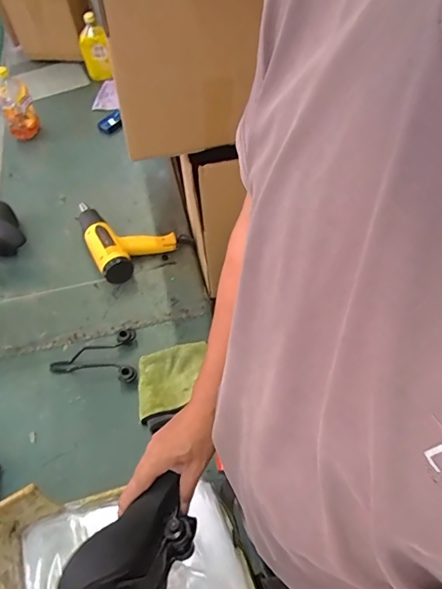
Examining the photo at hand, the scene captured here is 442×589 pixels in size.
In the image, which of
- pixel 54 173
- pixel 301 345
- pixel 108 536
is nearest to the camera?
pixel 301 345

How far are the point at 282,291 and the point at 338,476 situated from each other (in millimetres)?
116

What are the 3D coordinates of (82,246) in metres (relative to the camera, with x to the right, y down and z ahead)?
(-0.343, -0.118, 1.101)

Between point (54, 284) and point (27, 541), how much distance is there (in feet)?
1.870

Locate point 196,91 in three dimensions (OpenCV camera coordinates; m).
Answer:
(-0.038, -0.309, 0.696)

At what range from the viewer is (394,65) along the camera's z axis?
0.650 ft

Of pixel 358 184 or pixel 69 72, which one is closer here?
pixel 358 184

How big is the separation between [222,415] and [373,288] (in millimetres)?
264

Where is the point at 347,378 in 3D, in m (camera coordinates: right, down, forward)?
(0.065, 0.044, 0.238)

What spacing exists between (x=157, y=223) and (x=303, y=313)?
946 millimetres

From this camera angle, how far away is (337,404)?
0.250m

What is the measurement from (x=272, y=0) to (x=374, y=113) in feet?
0.445

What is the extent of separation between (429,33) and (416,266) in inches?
3.58

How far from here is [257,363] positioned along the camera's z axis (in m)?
0.339

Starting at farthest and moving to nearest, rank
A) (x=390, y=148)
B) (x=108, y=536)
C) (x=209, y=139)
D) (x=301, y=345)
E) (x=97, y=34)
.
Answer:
(x=97, y=34)
(x=209, y=139)
(x=108, y=536)
(x=301, y=345)
(x=390, y=148)

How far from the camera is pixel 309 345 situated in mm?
270

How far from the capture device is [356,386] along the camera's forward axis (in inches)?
9.14

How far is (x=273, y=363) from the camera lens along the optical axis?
315 millimetres

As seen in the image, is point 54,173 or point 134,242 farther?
point 54,173

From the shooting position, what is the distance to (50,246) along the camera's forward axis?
1.116m

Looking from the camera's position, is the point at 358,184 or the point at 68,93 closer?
the point at 358,184

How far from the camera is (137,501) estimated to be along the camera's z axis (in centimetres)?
56.6

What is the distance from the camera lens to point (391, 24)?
200 millimetres
